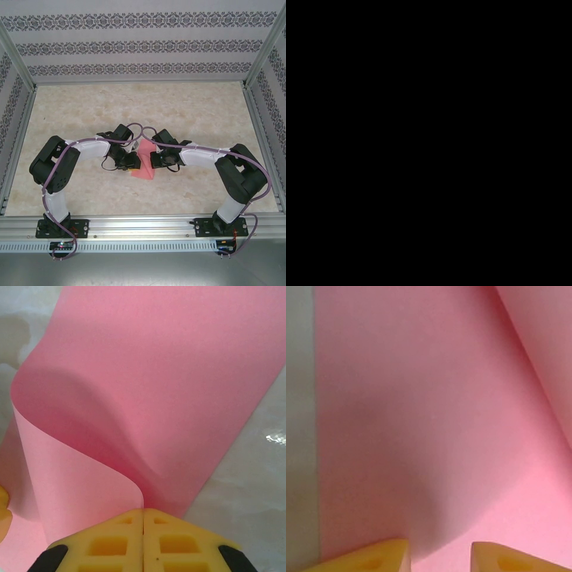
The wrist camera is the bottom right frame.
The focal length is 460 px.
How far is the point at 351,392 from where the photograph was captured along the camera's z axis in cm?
7.2

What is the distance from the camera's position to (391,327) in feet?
0.233

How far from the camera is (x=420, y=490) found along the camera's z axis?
3.53 inches

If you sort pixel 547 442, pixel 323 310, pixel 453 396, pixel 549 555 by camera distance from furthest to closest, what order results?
pixel 549 555, pixel 547 442, pixel 453 396, pixel 323 310

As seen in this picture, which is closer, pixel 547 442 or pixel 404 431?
pixel 404 431

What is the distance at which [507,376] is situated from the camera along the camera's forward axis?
8.9 cm

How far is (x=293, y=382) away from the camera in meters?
0.066

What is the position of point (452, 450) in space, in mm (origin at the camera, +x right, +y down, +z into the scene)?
(5, 4, 89)

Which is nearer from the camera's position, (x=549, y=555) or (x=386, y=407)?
(x=386, y=407)

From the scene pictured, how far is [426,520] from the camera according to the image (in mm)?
94

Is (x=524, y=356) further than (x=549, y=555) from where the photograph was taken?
No

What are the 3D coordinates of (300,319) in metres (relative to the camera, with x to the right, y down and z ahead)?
(-0.018, -0.015, 0.062)

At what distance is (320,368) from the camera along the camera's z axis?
0.067m

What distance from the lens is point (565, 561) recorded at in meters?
0.134

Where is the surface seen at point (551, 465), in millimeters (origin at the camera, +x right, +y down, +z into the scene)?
(29, 8, 109)

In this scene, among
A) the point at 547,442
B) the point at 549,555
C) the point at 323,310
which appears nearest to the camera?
the point at 323,310

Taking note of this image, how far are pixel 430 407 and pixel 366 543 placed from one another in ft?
0.094

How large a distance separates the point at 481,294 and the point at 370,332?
0.021 metres

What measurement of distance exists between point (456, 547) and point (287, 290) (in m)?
0.067

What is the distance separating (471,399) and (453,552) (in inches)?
1.45

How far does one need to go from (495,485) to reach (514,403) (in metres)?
0.019

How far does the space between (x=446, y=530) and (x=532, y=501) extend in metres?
0.025

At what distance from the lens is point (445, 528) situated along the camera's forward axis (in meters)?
0.098
